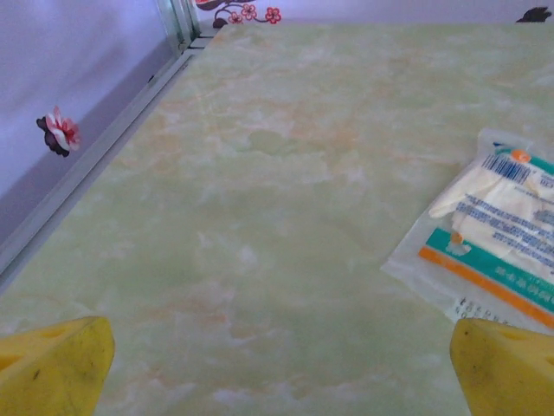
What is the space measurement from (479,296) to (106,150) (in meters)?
0.282

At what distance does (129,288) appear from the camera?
0.186 meters

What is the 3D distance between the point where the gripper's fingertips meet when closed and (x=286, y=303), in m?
0.077

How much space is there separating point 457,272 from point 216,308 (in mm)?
121

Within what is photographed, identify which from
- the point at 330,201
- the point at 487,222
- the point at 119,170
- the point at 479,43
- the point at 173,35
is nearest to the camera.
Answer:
the point at 487,222

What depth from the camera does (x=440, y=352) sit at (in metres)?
0.147

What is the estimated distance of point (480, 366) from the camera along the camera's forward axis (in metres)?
0.082

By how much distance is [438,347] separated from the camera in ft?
0.487

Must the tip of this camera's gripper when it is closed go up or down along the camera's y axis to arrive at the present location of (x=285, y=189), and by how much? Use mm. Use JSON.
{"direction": "up", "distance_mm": 42}

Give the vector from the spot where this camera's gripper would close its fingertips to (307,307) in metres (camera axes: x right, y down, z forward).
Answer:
(0.014, 0.019, 0.072)

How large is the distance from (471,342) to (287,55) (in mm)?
323

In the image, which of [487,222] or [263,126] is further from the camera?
[263,126]

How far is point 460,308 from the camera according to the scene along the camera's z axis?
0.155 meters

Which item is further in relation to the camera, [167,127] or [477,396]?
[167,127]

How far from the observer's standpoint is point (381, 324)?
6.21 inches

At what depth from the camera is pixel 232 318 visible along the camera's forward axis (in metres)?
0.168

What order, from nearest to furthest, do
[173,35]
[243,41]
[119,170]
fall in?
[119,170]
[243,41]
[173,35]

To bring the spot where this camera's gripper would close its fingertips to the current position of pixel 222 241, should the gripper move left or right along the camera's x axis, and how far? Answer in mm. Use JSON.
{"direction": "left", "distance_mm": 33}

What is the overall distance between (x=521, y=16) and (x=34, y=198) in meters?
0.508

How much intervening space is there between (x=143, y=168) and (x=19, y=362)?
20.0 cm

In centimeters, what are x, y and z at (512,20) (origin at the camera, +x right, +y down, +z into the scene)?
(25.0, -19.8, 35.7)

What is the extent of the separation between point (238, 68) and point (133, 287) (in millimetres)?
241

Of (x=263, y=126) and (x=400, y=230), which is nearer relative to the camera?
(x=400, y=230)

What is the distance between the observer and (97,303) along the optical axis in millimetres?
182

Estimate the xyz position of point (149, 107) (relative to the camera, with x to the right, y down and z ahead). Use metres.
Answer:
(-0.119, -0.094, 0.317)

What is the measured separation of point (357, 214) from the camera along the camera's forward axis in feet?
0.659

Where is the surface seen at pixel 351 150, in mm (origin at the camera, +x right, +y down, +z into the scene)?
(53, -40, 239)
